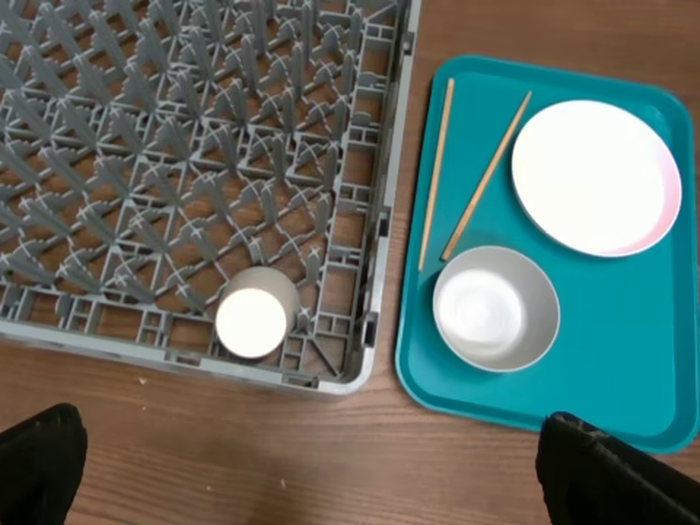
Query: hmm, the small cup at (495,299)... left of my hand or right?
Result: Hmm, right.
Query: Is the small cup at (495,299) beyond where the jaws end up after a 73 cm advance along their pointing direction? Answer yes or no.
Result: No
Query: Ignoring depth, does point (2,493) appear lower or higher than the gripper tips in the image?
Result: Point (2,493) is lower in the image.
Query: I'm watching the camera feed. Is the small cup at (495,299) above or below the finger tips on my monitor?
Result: In the photo, the small cup at (495,299) is above the finger tips.
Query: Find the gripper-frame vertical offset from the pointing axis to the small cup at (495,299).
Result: You'd move 17.5 cm down.
